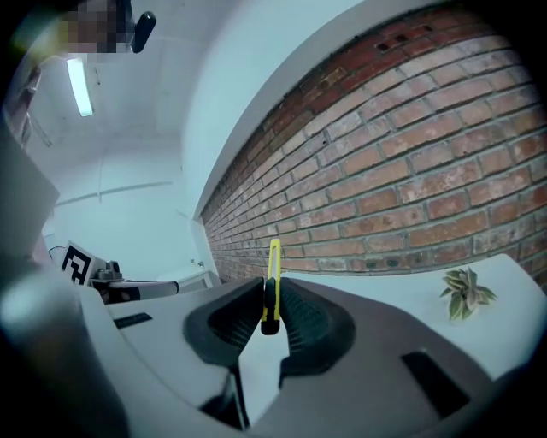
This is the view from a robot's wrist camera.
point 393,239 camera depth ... 0.268 m
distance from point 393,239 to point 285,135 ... 0.511 m
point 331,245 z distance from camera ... 0.413 m
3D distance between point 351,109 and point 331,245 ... 0.432 m
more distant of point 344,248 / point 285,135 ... Point 285,135
